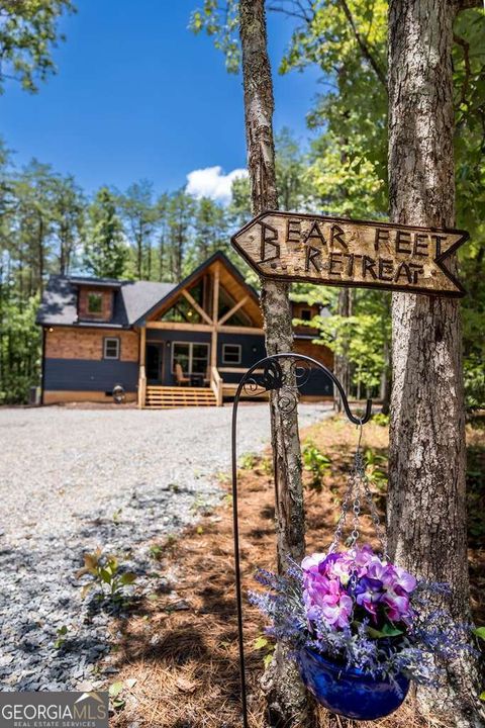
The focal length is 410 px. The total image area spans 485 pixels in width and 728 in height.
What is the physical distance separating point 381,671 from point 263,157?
7.67ft

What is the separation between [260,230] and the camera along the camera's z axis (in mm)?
1804

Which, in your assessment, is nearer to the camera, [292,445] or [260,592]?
[292,445]

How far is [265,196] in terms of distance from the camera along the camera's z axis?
2248 mm

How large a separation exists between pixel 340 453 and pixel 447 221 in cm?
566

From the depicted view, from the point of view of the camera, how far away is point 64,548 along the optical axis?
13.5ft

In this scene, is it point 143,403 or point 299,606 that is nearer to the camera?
point 299,606

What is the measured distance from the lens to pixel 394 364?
2.27 m

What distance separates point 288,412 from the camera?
7.20 feet

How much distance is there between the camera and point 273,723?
82.9 inches

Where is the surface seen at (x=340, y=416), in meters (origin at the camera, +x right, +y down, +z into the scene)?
(2.78, 1.49, 11.77)

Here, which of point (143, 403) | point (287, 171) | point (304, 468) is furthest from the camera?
point (287, 171)

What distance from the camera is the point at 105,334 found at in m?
18.3

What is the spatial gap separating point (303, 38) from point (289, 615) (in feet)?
27.4

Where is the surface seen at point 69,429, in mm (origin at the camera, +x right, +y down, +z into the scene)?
(-4562, 1716, 10852)

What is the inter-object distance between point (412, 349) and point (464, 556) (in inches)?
44.7

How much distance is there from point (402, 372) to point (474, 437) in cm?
704

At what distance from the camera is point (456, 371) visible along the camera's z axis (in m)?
2.17

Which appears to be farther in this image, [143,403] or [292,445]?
[143,403]

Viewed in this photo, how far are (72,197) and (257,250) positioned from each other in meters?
34.6

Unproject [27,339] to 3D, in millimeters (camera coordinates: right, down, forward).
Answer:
(-13681, -1577, 26266)

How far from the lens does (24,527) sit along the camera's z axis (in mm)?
4648

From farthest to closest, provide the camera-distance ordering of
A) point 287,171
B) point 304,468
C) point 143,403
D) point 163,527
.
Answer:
point 287,171 → point 143,403 → point 304,468 → point 163,527
